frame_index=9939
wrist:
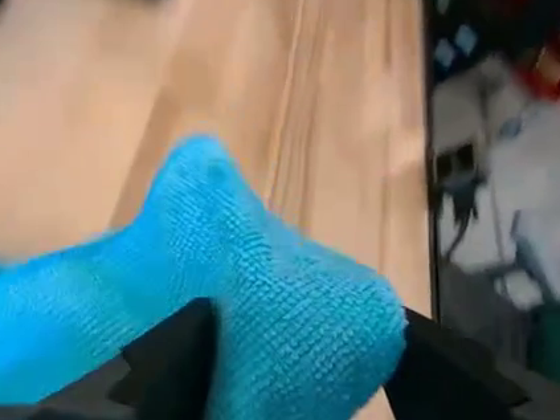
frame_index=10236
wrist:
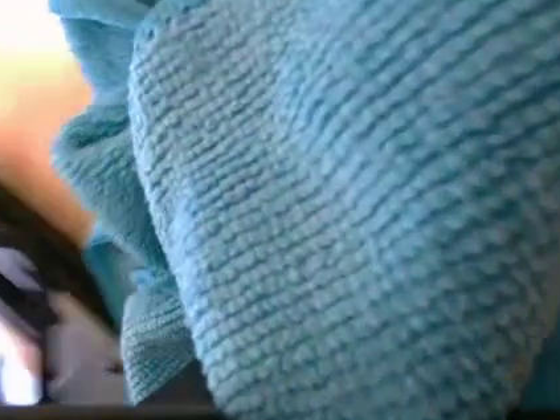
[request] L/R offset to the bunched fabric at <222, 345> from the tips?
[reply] 1.4 cm left
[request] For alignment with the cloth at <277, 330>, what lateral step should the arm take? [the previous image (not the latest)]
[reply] 0.5 cm left
